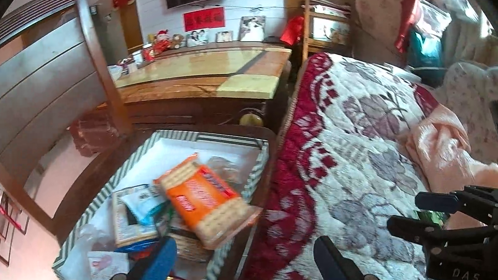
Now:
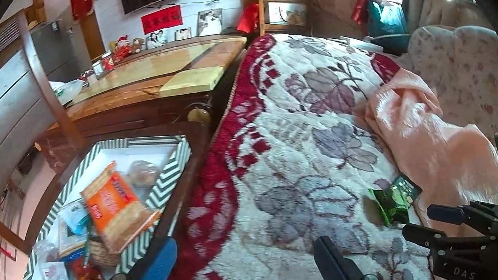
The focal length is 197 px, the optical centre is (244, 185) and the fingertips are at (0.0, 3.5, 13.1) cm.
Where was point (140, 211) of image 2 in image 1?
[246, 208]
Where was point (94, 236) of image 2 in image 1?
[176, 228]
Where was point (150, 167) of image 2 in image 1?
[232, 166]
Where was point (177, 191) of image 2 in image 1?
[258, 193]
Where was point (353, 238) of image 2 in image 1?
[404, 249]
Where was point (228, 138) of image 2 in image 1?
[296, 149]
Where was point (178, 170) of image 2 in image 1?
[261, 173]
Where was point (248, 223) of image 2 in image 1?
[328, 229]
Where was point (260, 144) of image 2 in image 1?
[328, 160]
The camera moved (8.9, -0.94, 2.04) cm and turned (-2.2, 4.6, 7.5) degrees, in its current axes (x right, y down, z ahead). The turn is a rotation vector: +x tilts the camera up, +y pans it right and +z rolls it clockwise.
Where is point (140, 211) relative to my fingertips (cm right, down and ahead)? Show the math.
In image 1: (246, 208)
Lens distortion: too large to triangulate
Estimated depth ≈ 16.9 cm
Right of the camera ≈ -10.0 cm
Down from the camera ≈ 2.5 cm
From the fingertips = (right, down, depth) - fingertips = (-10.0, 2.5, 16.9) - (0.0, 3.5, 13.1) = (-10.0, -1.0, 3.8) cm
Between the fingers? no
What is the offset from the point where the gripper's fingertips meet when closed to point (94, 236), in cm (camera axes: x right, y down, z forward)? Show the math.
In image 1: (176, 228)
Lens distortion: too large to triangulate
Estimated depth ≈ 16.9 cm
Right of the camera ≈ -16.9 cm
Down from the camera ≈ 5.8 cm
From the fingertips = (right, down, depth) - fingertips = (-16.9, 5.8, 16.9) - (0.0, 3.5, 13.1) = (-16.9, 2.3, 3.8) cm
Between the fingers? no
